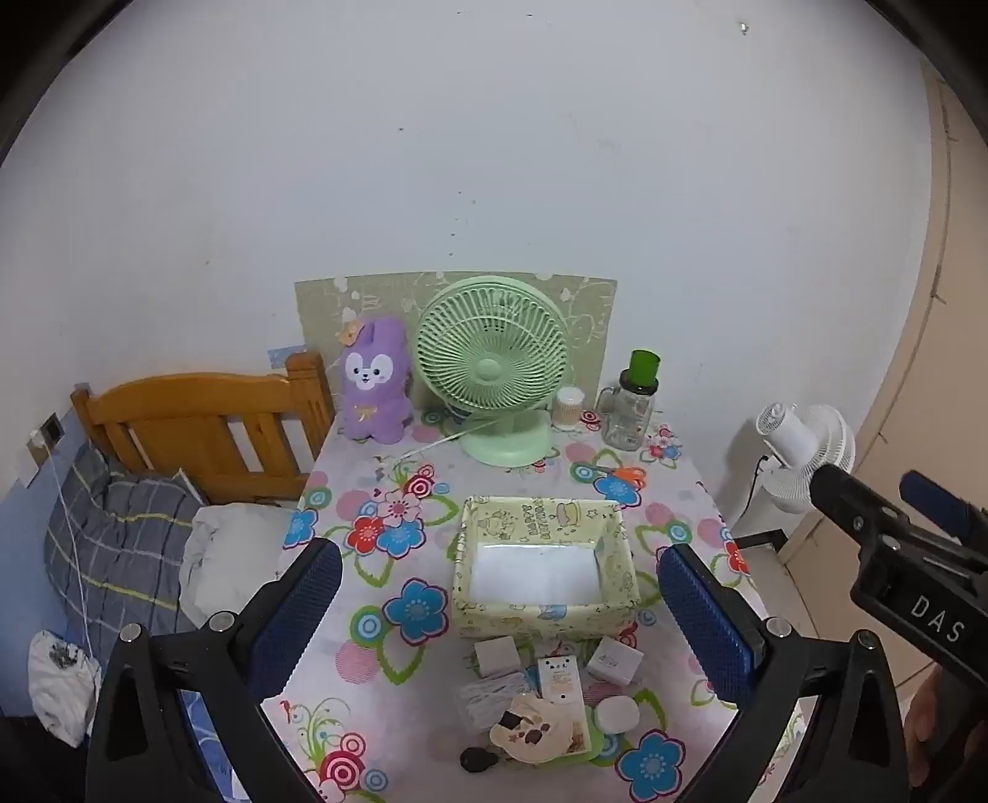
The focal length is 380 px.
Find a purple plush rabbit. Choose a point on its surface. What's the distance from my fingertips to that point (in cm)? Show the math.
Where the fingertips would meet: at (498, 531), depth: about 13.1 cm
Purple plush rabbit: at (375, 364), depth: about 62.9 cm
Forward = object depth - fingertip depth = 62.9 - 13.1 = 49.8 cm
Right of the fingertips: about -21.3 cm
Down from the fingertips: about -15.3 cm
Total distance = sqrt(forward^2 + right^2 + down^2) = sqrt(49.8^2 + (-21.3)^2 + (-15.3)^2) = 56.3 cm
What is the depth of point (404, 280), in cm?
61.4
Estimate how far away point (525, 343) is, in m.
0.461
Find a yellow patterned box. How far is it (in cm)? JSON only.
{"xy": [540, 567], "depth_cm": 48.7}
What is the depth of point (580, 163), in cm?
50.0
